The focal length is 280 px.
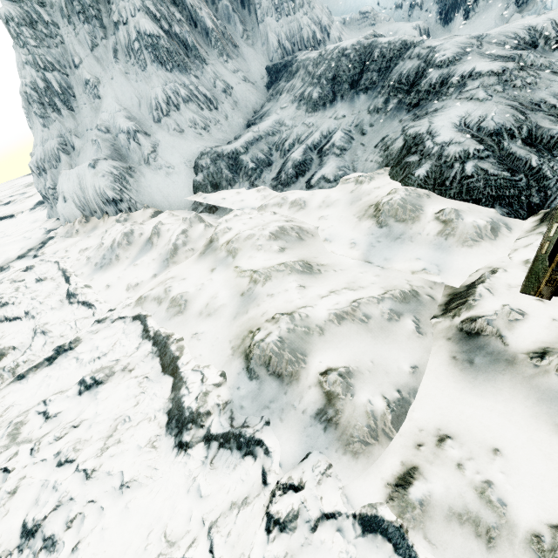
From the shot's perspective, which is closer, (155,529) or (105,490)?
(155,529)

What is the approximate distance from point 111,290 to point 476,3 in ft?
77.2

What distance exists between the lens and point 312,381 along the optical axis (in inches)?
178

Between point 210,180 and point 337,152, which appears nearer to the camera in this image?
point 337,152

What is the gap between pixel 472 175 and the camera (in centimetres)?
696

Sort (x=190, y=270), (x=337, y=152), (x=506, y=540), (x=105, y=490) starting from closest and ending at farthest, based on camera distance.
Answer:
(x=506, y=540) < (x=105, y=490) < (x=190, y=270) < (x=337, y=152)

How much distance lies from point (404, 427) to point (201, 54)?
18.5 metres

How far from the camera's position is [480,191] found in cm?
698

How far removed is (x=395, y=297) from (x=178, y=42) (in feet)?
54.6

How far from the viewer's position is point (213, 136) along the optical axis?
14.4 m

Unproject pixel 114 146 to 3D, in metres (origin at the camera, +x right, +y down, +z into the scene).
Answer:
(-7.84, -6.30, 13.30)

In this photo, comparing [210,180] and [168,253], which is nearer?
[168,253]

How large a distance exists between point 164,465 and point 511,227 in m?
8.57

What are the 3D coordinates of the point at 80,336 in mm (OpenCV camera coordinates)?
(-5038, 1450, 7086)

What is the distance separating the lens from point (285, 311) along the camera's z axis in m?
5.54

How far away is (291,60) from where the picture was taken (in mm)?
16094

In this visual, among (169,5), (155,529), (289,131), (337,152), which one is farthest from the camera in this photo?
(169,5)

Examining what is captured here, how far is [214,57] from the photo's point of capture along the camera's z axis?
15.2 meters

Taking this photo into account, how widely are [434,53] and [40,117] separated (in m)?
18.3

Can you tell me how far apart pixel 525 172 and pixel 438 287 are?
396cm

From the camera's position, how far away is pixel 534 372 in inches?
153

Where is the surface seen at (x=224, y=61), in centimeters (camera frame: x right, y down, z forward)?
(-302, -1205, 1545)

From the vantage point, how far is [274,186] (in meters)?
11.0
